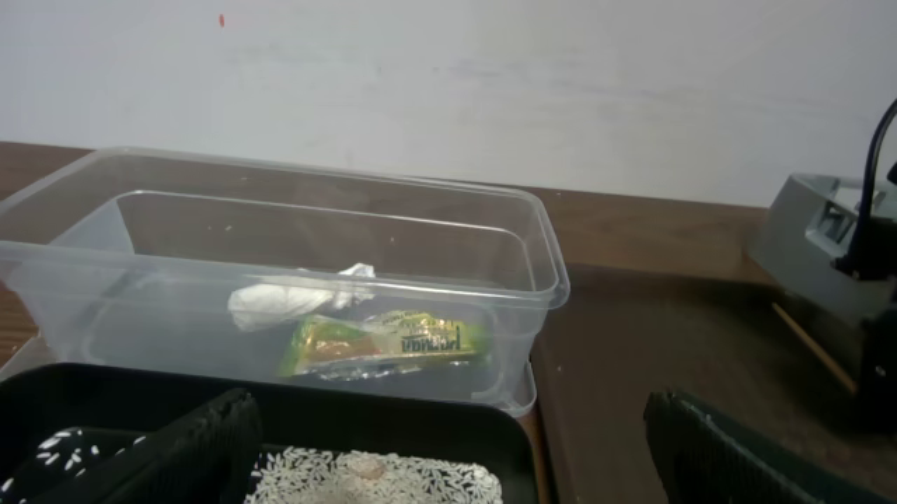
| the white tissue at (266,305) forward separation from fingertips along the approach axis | 0.141 m |
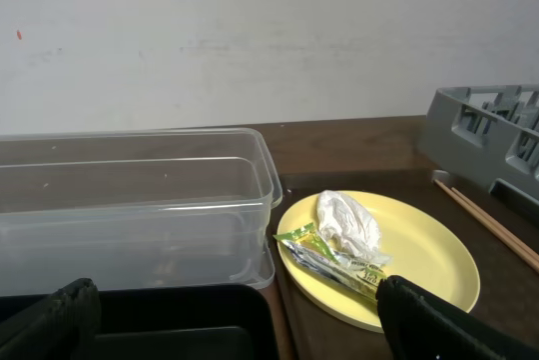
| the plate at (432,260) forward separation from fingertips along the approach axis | 0.184 m |
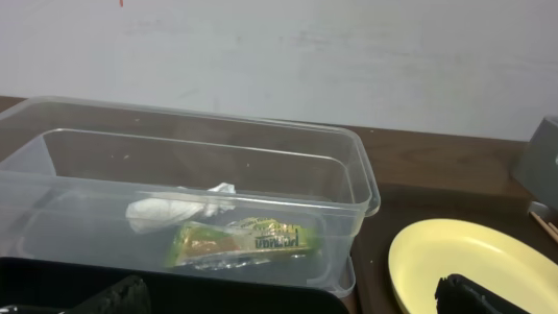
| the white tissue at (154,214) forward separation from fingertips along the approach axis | 0.141 m |
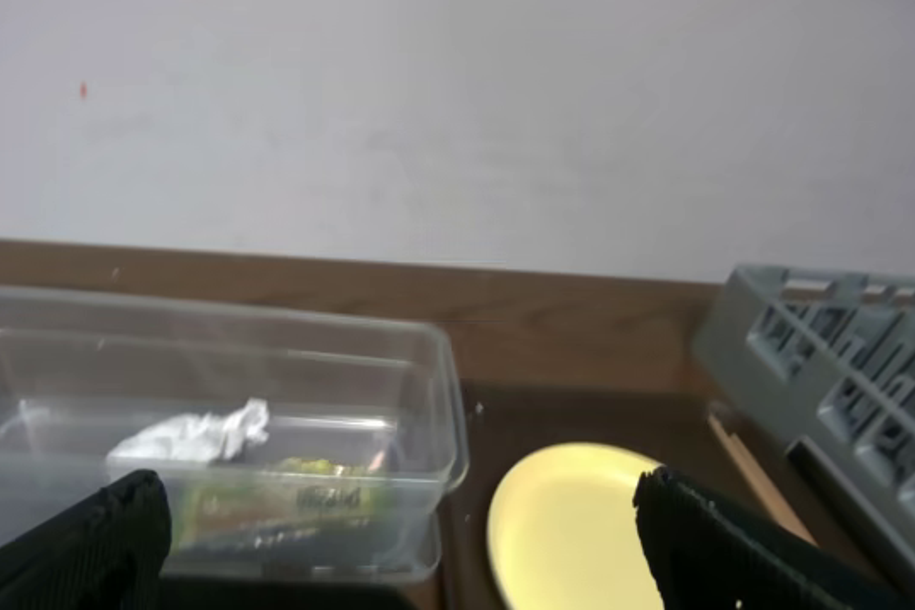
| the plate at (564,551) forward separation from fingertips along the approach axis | 0.182 m |
